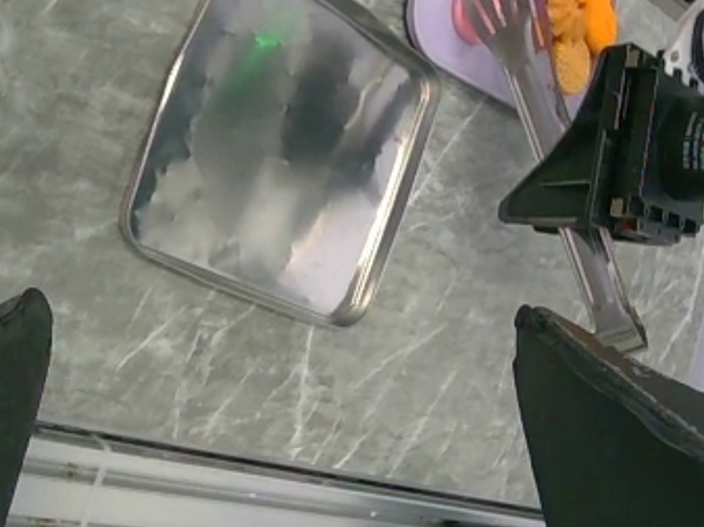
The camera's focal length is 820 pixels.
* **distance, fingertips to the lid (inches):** 13.2
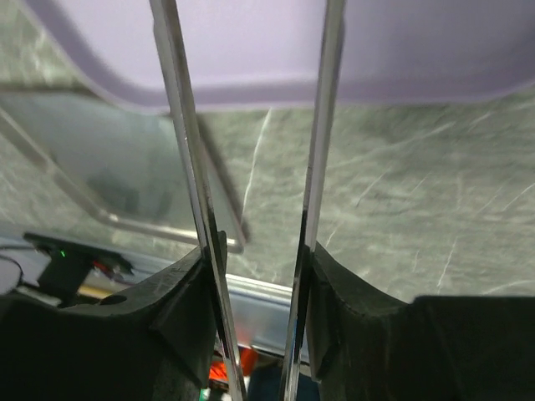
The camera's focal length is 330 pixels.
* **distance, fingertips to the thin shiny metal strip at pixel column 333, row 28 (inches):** 3.6
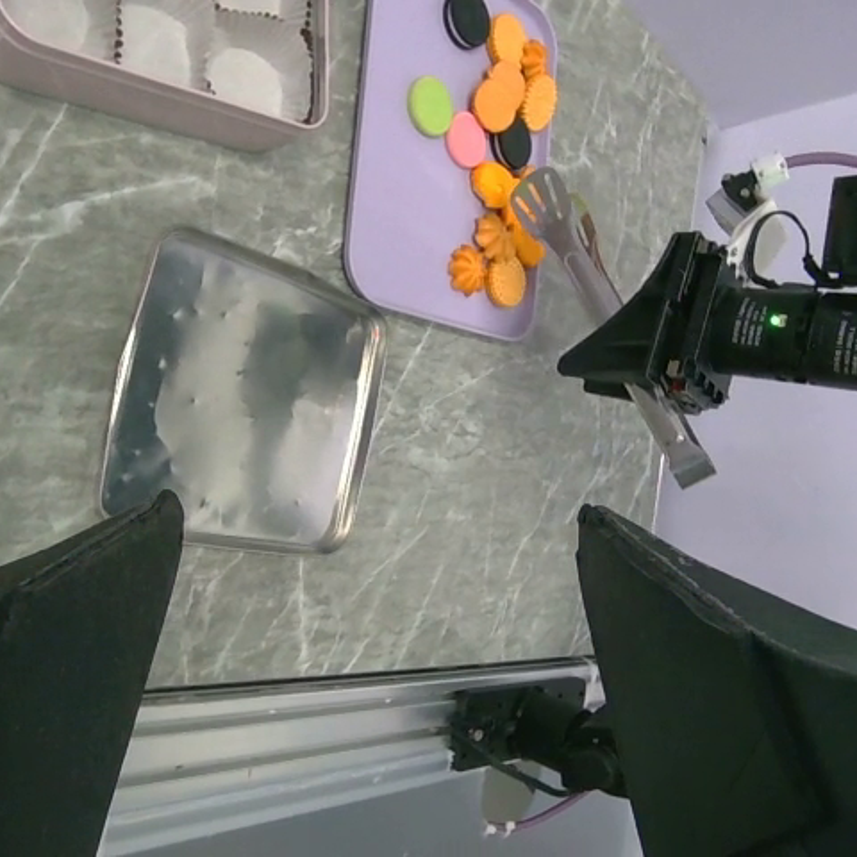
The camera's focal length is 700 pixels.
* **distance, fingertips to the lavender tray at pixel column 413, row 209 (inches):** 17.5
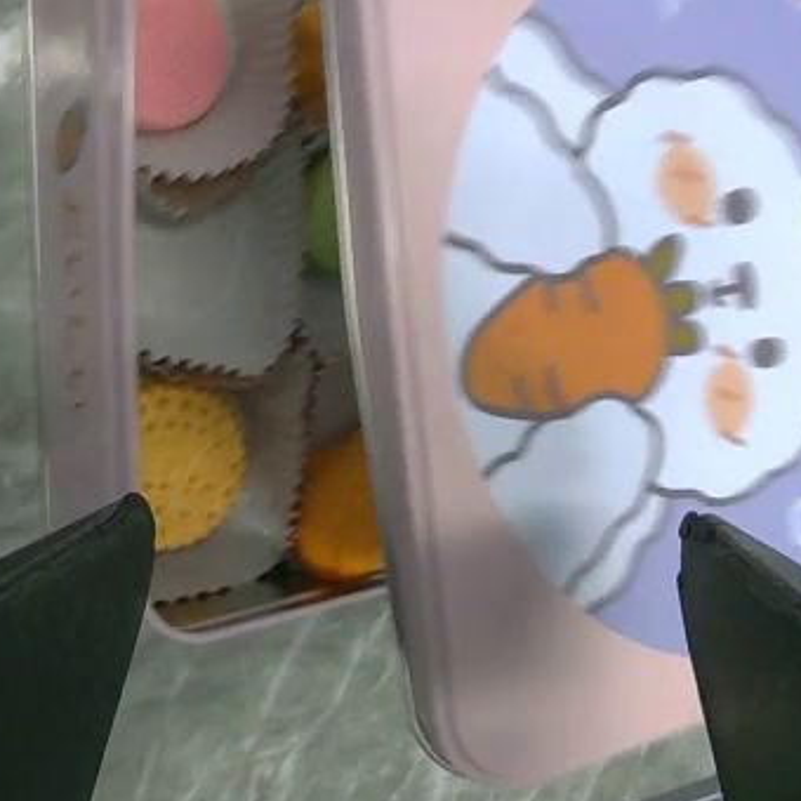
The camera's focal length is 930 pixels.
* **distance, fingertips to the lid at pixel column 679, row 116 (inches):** 3.9
